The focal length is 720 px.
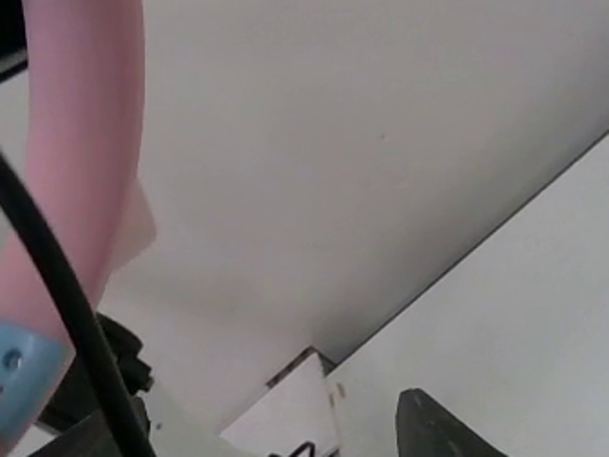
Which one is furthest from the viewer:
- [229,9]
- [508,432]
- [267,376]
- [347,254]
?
[267,376]

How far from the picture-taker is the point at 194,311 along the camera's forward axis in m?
0.967

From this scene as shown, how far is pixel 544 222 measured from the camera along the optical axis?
833mm

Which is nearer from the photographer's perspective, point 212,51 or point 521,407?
point 521,407

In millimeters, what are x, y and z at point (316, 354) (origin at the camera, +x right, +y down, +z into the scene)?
(17, 179, 1003)

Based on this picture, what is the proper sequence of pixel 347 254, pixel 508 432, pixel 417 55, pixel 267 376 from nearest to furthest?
pixel 508 432
pixel 417 55
pixel 347 254
pixel 267 376

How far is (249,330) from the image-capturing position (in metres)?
0.996

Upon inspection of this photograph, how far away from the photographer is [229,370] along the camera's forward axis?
1020mm

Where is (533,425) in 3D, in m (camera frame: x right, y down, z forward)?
(0.217, 0.186, 0.661)

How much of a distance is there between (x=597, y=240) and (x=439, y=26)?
300 mm

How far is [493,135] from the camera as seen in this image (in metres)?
0.918

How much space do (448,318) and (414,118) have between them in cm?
24.6

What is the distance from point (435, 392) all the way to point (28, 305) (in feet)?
2.269

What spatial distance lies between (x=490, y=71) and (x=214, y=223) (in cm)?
38.2

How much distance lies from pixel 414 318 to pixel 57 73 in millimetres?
787

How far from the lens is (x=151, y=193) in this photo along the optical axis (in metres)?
0.881

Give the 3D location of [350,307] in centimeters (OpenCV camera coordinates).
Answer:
(6.5, 11.2, 100.2)

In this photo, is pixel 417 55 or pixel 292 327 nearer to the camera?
pixel 417 55

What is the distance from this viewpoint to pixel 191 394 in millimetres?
1030

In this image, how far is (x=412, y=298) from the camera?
1010 mm

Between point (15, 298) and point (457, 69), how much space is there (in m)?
0.793

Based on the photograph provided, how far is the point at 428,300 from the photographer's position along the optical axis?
0.899 meters

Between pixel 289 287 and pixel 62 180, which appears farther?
pixel 289 287
